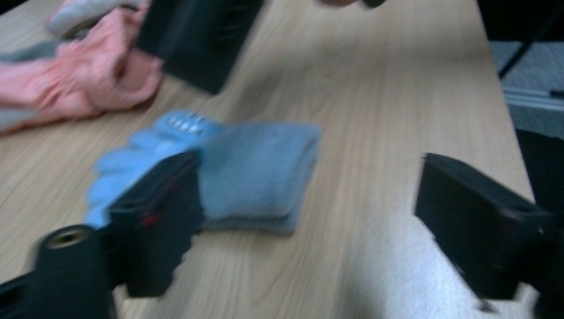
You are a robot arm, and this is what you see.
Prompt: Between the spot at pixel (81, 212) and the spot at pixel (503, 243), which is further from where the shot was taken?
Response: spot at pixel (81, 212)

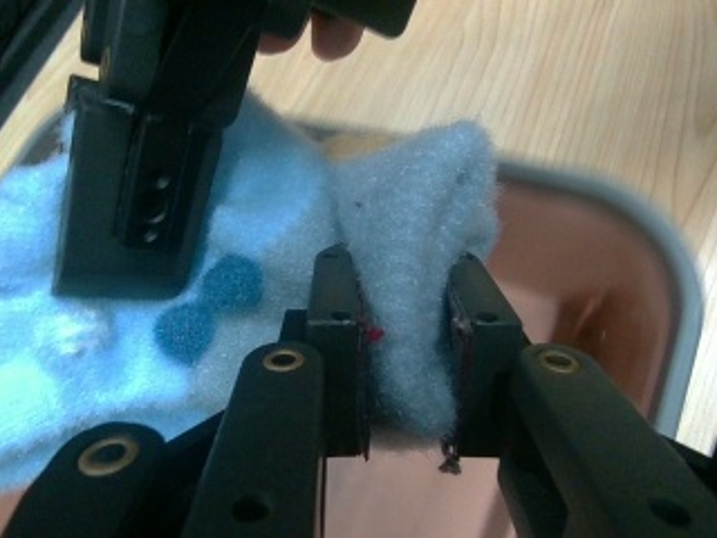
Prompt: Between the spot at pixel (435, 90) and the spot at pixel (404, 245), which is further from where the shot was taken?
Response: spot at pixel (435, 90)

